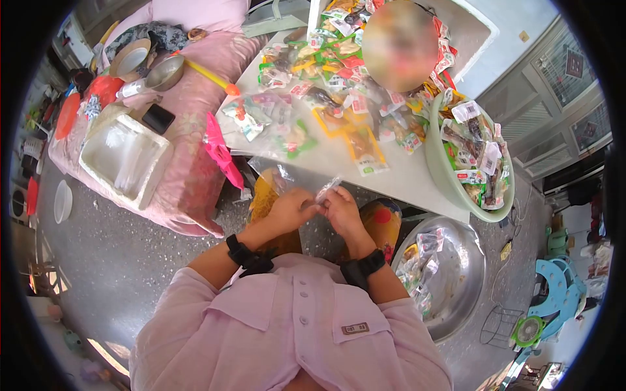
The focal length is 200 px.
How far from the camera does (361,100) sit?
480 mm

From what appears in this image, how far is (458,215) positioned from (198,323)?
2.134 ft

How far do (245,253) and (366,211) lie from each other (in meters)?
0.323

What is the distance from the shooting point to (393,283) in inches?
13.80

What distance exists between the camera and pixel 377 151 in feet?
1.551

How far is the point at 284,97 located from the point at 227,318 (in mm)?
509

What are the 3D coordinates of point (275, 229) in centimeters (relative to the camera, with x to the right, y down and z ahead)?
(-6.9, 6.2, 35.8)

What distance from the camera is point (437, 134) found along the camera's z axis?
37.1 centimetres

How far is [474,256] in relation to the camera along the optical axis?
796 mm

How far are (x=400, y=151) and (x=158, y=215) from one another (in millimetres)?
690

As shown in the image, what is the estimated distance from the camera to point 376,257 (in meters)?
0.355

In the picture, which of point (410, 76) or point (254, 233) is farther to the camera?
point (410, 76)

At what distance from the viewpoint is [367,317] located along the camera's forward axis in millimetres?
233

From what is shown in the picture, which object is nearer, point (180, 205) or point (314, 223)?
point (180, 205)

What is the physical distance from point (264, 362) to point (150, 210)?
0.529 meters

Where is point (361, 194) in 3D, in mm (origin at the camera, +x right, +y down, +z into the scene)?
(230, -7, 937)

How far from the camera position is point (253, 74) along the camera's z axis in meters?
0.497

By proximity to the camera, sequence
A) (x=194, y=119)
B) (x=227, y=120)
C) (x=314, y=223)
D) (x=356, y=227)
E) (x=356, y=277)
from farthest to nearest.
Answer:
(x=314, y=223) > (x=194, y=119) > (x=227, y=120) > (x=356, y=227) > (x=356, y=277)

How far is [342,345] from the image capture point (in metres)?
0.189

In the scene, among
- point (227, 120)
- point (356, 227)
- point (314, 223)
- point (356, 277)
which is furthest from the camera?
point (314, 223)

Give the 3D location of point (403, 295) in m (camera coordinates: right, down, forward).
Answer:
(0.188, 0.210, 0.350)

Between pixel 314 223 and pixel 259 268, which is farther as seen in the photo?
pixel 314 223

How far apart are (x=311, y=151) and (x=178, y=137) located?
402 millimetres
